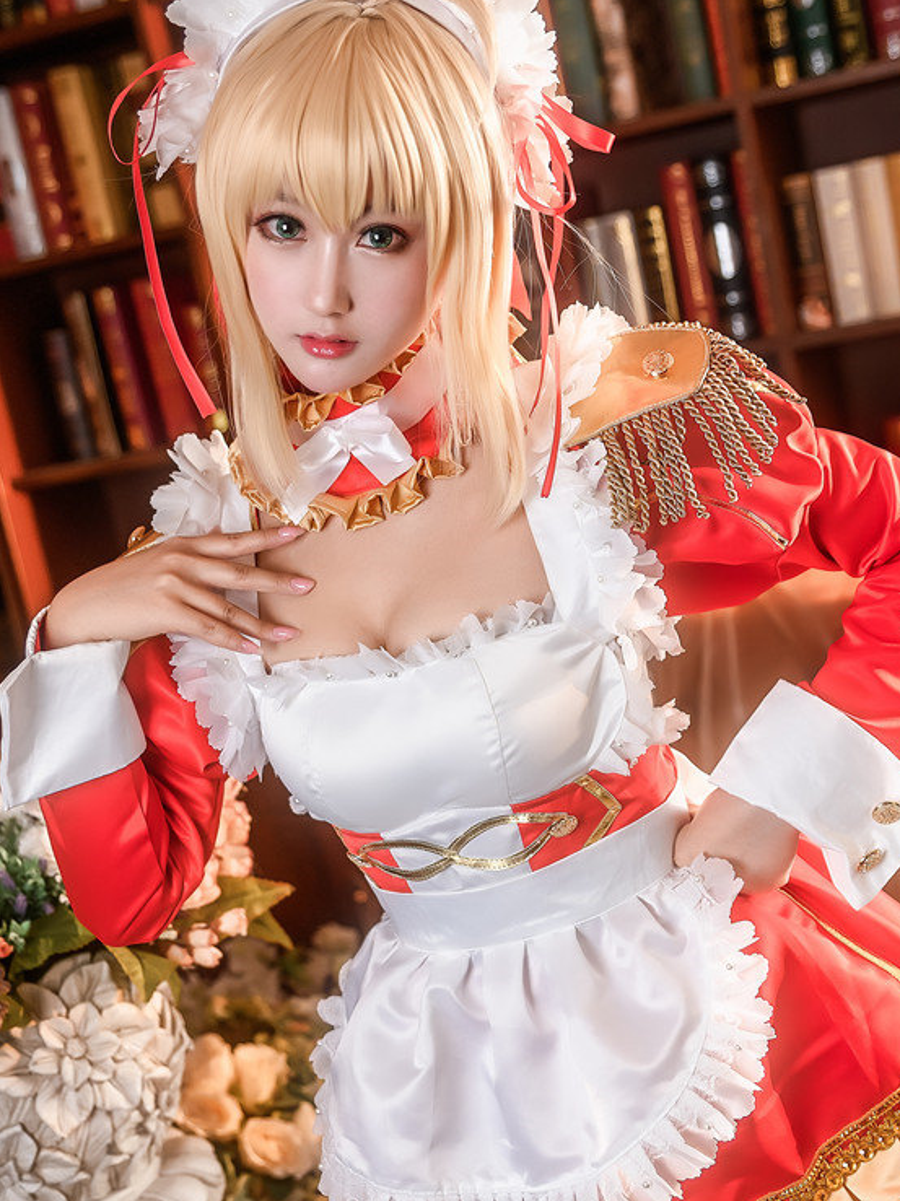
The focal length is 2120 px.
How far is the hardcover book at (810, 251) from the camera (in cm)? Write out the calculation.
Edges: (797, 173), (816, 329)
Real span: about 21.7 cm
Span in the image = sqrt((816 - 797)^2 + (329 - 173)^2) = 157 px
Depth = focal length * real span / span in the image = 2120 * 21.7 / 157 = 293.0 cm
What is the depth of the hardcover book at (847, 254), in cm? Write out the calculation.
Edges: (830, 167), (857, 323)
Real span: about 21.7 cm
Span in the image = sqrt((857 - 830)^2 + (323 - 167)^2) = 158 px
Depth = focal length * real span / span in the image = 2120 * 21.7 / 158 = 291.2 cm
